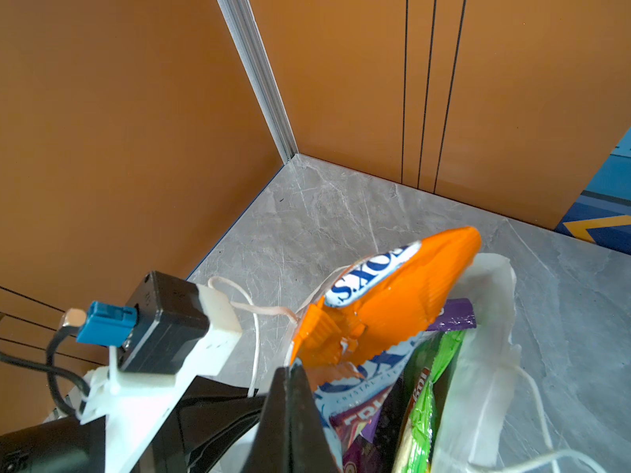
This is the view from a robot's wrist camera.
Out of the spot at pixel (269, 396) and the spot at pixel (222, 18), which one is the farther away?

spot at pixel (222, 18)

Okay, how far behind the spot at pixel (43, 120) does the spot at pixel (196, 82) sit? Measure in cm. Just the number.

15.8

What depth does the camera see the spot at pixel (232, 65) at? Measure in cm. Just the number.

56.3

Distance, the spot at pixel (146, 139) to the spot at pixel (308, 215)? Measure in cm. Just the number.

37.0

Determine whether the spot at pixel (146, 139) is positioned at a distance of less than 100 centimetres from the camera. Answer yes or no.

Yes.

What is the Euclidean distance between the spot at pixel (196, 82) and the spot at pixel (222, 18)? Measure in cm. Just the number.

13.3

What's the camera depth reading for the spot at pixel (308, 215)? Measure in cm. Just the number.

64.0

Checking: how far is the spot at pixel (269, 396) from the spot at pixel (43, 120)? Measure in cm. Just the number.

52.8

